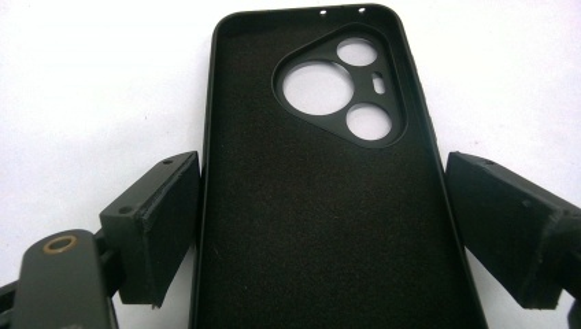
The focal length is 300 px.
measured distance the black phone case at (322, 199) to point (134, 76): 10.2 cm
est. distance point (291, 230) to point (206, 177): 3.0 cm
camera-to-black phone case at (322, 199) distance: 8.7 cm
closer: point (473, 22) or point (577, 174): Point (577, 174)
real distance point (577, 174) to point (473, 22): 8.1 cm
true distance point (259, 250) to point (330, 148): 3.8 cm
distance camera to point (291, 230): 8.3 cm
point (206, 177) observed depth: 9.0 cm
